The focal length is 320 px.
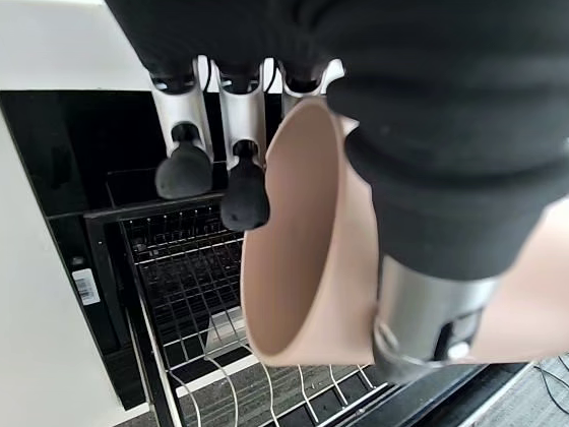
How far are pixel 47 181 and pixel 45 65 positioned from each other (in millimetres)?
104

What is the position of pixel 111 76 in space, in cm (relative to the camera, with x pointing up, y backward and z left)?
(7.4, -17.8, 9.5)

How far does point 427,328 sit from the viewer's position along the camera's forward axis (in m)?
0.073

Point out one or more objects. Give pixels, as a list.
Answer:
- cup (307, 263)

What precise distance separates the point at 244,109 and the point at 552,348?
144 mm

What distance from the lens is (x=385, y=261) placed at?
0.238 feet

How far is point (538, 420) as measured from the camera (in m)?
0.885

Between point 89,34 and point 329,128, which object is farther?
point 89,34

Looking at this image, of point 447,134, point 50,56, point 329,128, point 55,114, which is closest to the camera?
point 447,134

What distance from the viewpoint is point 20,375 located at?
1.297 ft

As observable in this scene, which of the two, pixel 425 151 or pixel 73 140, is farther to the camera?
pixel 73 140

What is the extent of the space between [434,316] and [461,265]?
16 millimetres

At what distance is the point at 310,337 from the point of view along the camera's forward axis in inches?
3.59

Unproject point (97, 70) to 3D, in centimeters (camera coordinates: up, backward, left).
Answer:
(7.6, -17.4, 10.0)

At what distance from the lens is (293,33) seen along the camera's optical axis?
0.230 ft

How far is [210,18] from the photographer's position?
70mm

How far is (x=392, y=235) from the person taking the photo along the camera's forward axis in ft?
0.216

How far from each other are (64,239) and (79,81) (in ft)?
0.545
